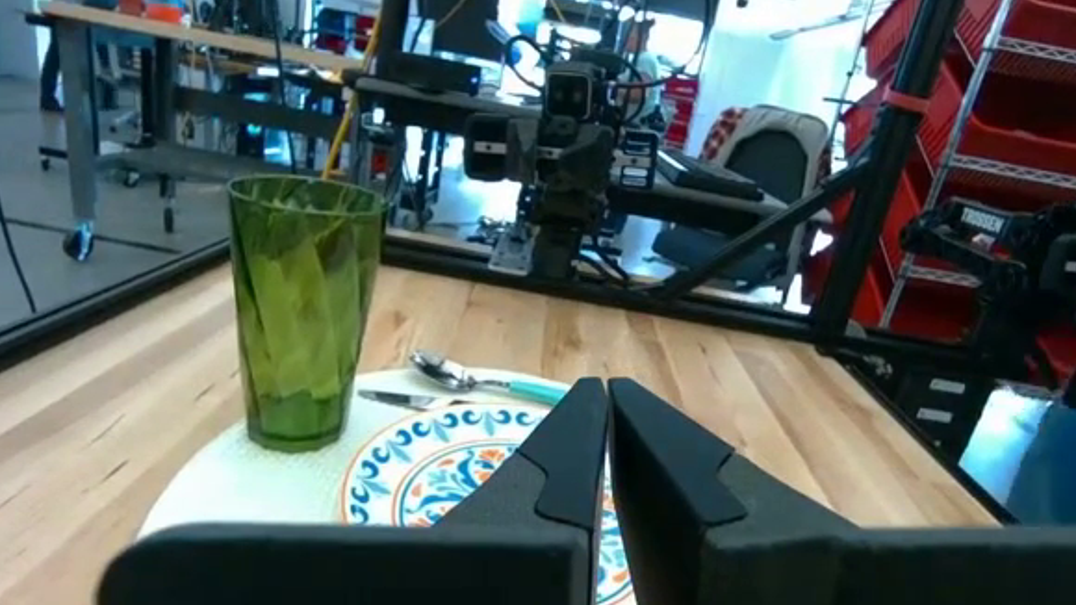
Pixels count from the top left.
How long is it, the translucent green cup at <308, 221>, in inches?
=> 6.7 inches
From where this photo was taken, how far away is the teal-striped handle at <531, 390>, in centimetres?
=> 48.8 centimetres
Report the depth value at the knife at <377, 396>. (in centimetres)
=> 45.2 centimetres
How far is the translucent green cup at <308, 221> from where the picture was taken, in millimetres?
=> 324 millimetres
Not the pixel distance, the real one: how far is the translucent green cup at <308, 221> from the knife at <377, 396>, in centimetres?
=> 17.1 centimetres
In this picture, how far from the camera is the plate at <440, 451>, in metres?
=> 0.386 metres
